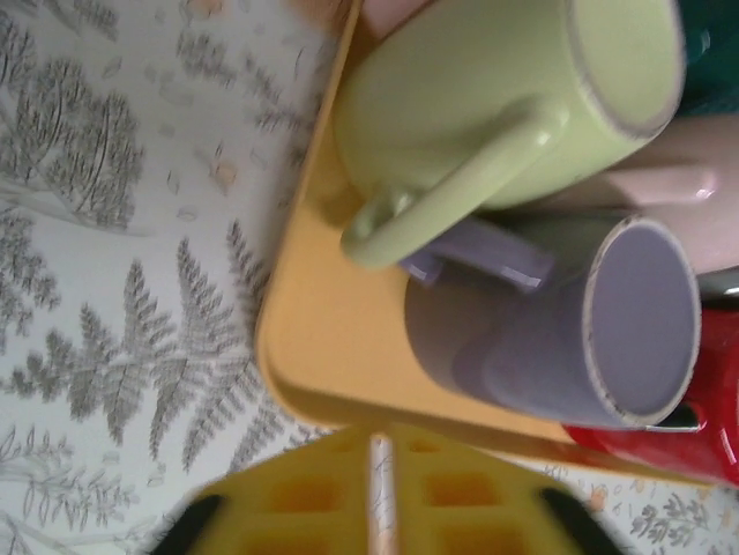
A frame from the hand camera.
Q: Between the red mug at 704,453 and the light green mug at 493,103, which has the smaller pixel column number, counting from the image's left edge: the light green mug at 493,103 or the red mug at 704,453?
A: the light green mug
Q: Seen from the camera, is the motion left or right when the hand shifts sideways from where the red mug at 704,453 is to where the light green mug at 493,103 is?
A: left
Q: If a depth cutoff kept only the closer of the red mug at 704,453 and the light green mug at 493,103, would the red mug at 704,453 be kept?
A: no
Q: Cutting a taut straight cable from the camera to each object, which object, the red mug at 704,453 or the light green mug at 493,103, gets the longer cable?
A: the red mug
